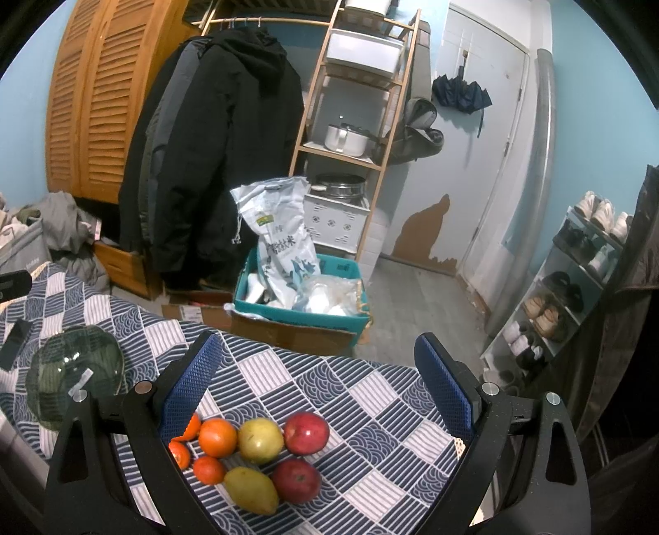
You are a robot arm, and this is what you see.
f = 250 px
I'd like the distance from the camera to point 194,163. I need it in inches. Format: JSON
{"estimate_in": 21.8}

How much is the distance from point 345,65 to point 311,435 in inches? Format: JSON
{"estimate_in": 37.1}

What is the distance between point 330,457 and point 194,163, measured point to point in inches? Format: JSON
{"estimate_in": 27.5}

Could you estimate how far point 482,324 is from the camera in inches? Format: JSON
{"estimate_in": 53.3}

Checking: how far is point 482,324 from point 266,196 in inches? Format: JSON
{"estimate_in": 58.7}

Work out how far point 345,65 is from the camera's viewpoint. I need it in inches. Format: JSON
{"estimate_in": 24.5}

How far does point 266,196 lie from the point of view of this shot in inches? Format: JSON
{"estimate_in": 24.4}

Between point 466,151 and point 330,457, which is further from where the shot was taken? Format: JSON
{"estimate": "point 466,151"}

